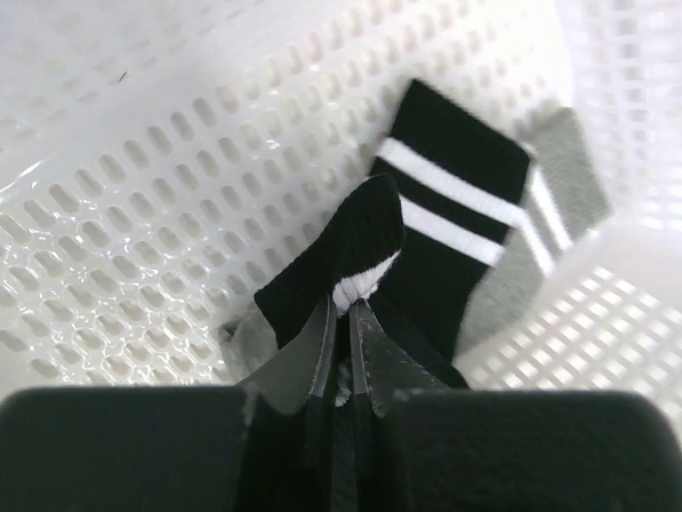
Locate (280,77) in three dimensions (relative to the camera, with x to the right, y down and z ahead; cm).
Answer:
(-2.3, -6.7, 16.7)

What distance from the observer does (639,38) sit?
187 mm

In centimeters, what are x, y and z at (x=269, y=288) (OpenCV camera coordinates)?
(-2.7, 1.2, 17.0)

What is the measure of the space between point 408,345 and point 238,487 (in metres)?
0.15

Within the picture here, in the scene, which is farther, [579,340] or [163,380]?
[579,340]

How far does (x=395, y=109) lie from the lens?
187 millimetres

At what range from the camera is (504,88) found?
203 mm

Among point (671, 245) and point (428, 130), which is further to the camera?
point (671, 245)

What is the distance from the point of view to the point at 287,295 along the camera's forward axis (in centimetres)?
16.6

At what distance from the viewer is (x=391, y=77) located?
182 mm

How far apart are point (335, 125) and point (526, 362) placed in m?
0.16

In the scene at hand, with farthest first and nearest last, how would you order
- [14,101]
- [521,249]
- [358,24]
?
1. [521,249]
2. [358,24]
3. [14,101]

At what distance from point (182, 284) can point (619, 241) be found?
0.23m

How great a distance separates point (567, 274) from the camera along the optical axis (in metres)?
0.25

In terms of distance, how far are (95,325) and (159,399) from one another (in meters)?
0.16

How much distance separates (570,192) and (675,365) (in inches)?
3.72

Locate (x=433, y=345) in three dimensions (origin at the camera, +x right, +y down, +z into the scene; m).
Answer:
(0.039, 0.038, 0.189)

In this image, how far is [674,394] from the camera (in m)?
0.20

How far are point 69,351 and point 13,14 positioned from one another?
114 millimetres

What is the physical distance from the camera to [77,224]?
15.8 cm

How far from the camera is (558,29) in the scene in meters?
0.20

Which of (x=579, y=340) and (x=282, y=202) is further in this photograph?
(x=579, y=340)

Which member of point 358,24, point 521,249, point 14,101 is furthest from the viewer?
point 521,249
